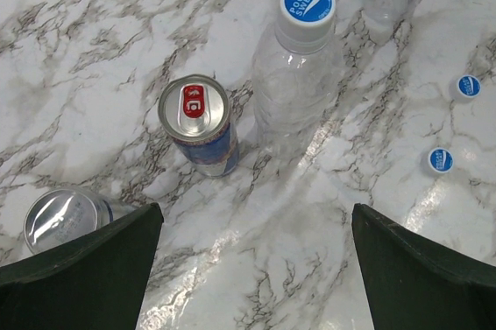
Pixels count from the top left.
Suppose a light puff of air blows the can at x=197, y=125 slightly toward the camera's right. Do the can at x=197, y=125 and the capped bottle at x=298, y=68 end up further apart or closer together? Closer together
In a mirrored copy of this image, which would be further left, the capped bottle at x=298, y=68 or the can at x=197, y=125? The capped bottle
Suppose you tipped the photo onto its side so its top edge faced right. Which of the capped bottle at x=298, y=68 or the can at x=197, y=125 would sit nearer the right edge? The capped bottle
